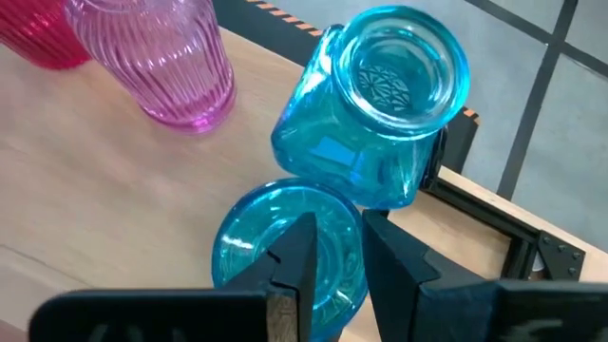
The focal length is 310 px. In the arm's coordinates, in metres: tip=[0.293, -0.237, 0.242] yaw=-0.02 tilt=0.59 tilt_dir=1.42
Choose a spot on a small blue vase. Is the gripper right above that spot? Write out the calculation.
Small blue vase: pixel (271, 207)
Spot straight below the gripper: (331, 225)
Error right in the picture ≈ -0.025 m
Error up in the picture ≈ 0.007 m
Picture right, in the arm's axes = (cos(yaw), sin(yaw)) = (cos(-0.02), sin(-0.02)) = (1.000, -0.020)
Picture up, in the arm's axes = (-sin(yaw), cos(yaw)) = (0.020, 1.000)
Move = error right × picture right + error up × picture up = -0.025 × (1.000, -0.020) + 0.007 × (0.020, 1.000) = (-0.025, 0.007) m
Goal = tip + move = (0.293, -0.237) + (-0.025, 0.007) = (0.268, -0.230) m
Distance to move = √((-0.025)² + 0.007²) = 0.026 m
Lined up (within 0.02 m)? 0.026 ≥ 0.02, so no
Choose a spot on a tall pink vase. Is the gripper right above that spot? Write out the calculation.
Tall pink vase: pixel (150, 38)
Spot straight below the gripper: (331, 225)
Error right in the picture ≈ -0.078 m
Error up in the picture ≈ 0.077 m
Picture right, in the arm's axes = (cos(yaw), sin(yaw)) = (cos(-0.02), sin(-0.02)) = (1.000, -0.020)
Picture up, in the arm's axes = (-sin(yaw), cos(yaw)) = (0.020, 1.000)
Move = error right × picture right + error up × picture up = -0.078 × (1.000, -0.020) + 0.077 × (0.020, 1.000) = (-0.076, 0.079) m
Goal = tip + move = (0.293, -0.237) + (-0.076, 0.079) = (0.217, -0.158) m
Distance to move = √((-0.076)² + 0.079²) = 0.110 m
Lined up (within 0.02 m)? 0.110 ≥ 0.02, so no
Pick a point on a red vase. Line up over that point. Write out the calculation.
Red vase: pixel (36, 33)
Spot straight below the gripper: (331, 225)
Error right in the picture ≈ -0.166 m
Error up in the picture ≈ 0.112 m
Picture right, in the arm's axes = (cos(yaw), sin(yaw)) = (cos(-0.02), sin(-0.02)) = (1.000, -0.020)
Picture up, in the arm's axes = (-sin(yaw), cos(yaw)) = (0.020, 1.000)
Move = error right × picture right + error up × picture up = -0.166 × (1.000, -0.020) + 0.112 × (0.020, 1.000) = (-0.164, 0.115) m
Goal = tip + move = (0.293, -0.237) + (-0.164, 0.115) = (0.129, -0.122) m
Distance to move = √((-0.164)² + 0.115²) = 0.200 m
Lined up already (within 0.02 m)? 0.200 ≥ 0.02, so no
